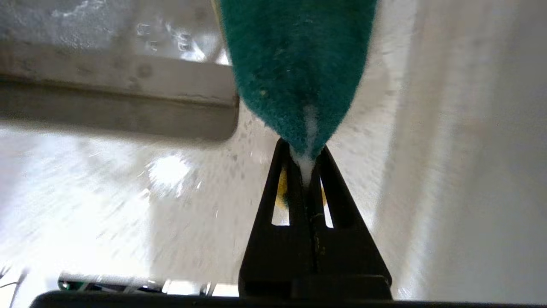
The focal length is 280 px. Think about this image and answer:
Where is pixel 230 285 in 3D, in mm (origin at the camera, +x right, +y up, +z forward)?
(-31, -92, 194)

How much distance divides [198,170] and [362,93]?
0.400 feet

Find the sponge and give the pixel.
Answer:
(295, 64)

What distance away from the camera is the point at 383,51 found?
0.19m

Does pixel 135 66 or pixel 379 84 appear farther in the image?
pixel 135 66

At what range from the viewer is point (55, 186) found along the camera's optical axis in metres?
0.17

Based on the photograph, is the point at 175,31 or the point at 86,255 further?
the point at 175,31

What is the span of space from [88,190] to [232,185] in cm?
9.4

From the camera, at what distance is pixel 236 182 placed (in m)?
0.18

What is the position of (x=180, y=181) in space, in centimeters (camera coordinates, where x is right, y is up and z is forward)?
(-6.2, -1.7, 17.9)

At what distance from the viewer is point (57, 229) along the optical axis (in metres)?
0.18

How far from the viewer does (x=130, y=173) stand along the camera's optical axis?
0.18 metres

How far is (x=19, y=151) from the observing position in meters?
0.17

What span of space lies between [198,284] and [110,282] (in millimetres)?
60

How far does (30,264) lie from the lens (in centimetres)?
18.2

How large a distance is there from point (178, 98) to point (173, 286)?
24.0 centimetres

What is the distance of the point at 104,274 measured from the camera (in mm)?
187

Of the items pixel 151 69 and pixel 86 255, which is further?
pixel 151 69
